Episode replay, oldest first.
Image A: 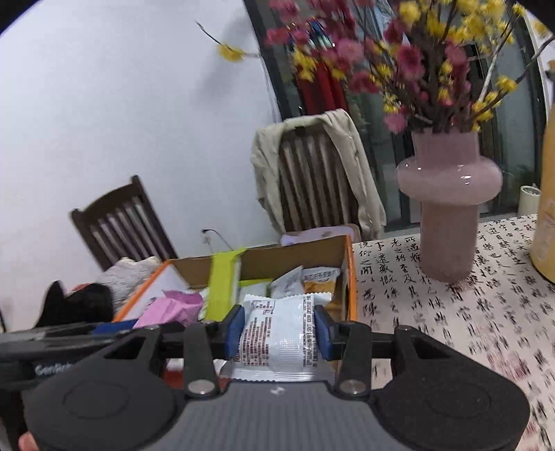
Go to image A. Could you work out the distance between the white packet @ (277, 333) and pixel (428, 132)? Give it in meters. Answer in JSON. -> {"value_m": 0.270}
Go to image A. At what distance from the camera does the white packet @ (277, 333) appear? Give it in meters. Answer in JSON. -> {"value_m": 0.118}
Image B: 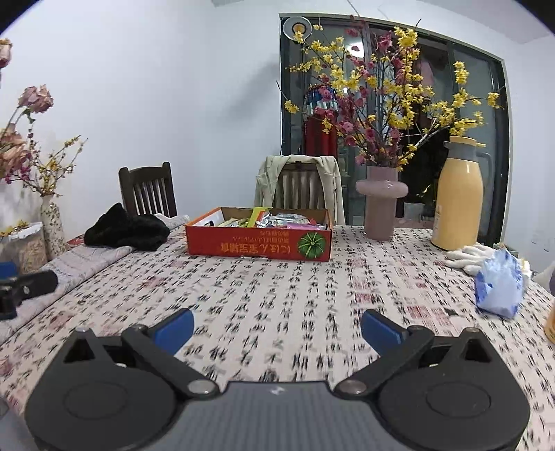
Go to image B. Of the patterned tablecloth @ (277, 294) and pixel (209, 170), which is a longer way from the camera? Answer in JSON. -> {"value": "pixel (209, 170)"}
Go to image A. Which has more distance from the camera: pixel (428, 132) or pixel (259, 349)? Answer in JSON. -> {"value": "pixel (428, 132)"}
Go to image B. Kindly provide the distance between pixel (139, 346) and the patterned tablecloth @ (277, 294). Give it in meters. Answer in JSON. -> {"value_m": 0.336}
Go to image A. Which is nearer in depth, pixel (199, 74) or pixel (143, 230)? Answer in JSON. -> {"value": "pixel (143, 230)"}
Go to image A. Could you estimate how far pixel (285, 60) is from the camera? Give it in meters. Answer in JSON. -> {"value_m": 1.339}
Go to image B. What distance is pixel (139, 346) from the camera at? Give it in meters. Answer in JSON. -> {"value_m": 0.071}
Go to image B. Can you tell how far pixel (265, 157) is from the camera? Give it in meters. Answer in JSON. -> {"value_m": 1.953}
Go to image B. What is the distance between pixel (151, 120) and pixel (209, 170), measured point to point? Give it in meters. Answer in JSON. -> {"value_m": 0.841}
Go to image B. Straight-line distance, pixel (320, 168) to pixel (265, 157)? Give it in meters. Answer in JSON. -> {"value_m": 0.702}
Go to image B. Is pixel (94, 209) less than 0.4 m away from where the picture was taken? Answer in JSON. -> {"value": false}
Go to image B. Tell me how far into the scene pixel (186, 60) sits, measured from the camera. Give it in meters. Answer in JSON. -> {"value_m": 1.298}
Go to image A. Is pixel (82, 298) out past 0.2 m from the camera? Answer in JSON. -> {"value": true}
